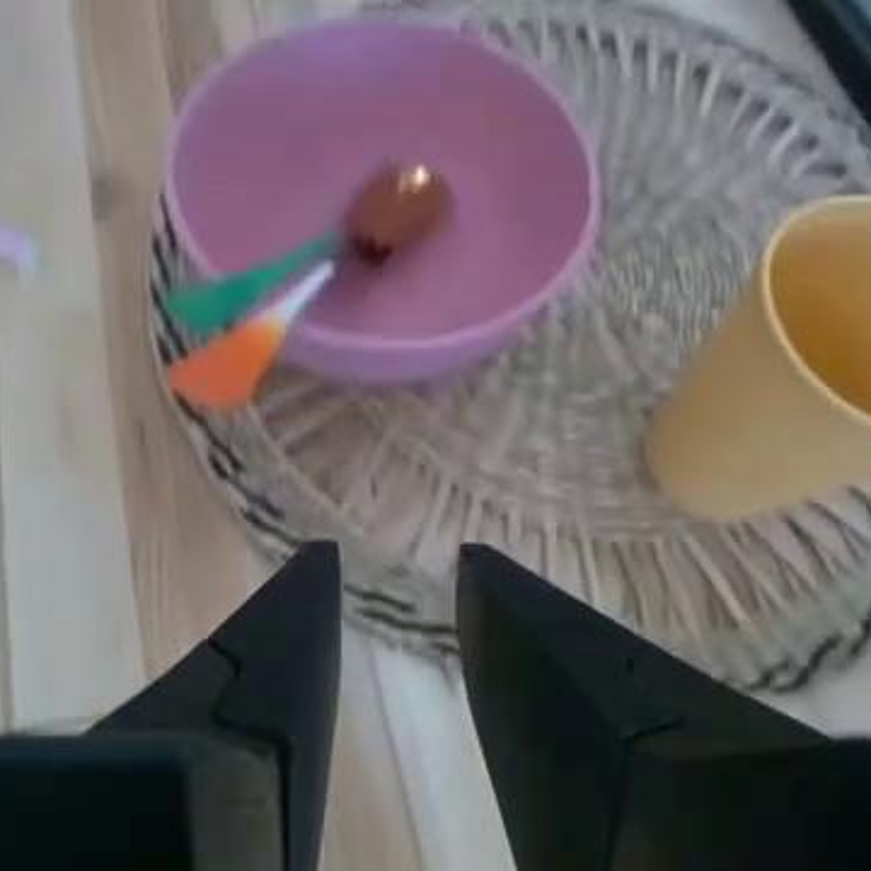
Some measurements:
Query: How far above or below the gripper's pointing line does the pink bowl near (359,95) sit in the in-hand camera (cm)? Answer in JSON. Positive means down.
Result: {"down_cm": -7.3}
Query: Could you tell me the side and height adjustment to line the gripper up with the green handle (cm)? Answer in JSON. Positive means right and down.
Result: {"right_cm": -4.7, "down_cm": -0.9}
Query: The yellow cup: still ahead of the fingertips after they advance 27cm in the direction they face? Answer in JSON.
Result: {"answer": false}
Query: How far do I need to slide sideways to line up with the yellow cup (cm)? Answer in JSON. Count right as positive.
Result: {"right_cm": 17.0}
